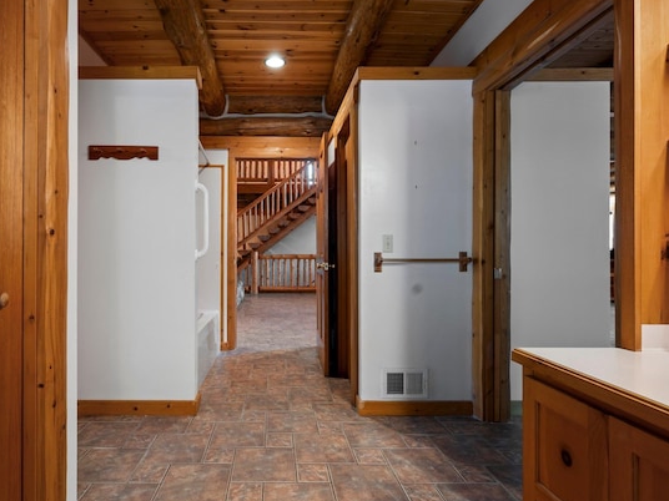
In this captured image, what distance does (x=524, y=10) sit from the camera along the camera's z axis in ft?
7.26

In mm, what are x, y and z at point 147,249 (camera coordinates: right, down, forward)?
(-1259, -4, 2567)

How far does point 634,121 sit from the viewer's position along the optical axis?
1.33m

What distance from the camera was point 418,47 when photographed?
3.37 metres

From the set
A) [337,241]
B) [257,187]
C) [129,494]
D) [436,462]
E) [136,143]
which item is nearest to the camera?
[129,494]

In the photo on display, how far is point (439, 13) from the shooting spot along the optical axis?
2840mm

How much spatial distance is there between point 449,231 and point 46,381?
91.4 inches

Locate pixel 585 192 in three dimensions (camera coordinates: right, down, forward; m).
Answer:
(1.69, -0.39, 2.65)

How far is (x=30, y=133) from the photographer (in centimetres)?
120

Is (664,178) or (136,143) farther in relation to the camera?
(136,143)

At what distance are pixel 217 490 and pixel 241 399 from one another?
3.70 ft

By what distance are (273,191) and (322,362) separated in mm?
7111

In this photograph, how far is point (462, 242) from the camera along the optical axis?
2676 millimetres

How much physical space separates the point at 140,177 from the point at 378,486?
7.63 ft

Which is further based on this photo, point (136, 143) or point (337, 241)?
point (337, 241)

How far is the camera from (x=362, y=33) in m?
2.85

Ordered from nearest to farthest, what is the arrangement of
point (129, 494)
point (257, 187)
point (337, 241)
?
point (129, 494)
point (337, 241)
point (257, 187)

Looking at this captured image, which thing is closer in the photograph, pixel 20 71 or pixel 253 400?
pixel 20 71

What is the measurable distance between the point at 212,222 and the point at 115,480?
279 centimetres

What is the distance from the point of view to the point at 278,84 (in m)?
4.10

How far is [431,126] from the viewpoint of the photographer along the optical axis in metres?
2.66

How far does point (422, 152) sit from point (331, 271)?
1.37 m

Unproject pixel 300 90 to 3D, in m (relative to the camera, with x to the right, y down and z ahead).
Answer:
(-0.38, -1.77, 4.28)
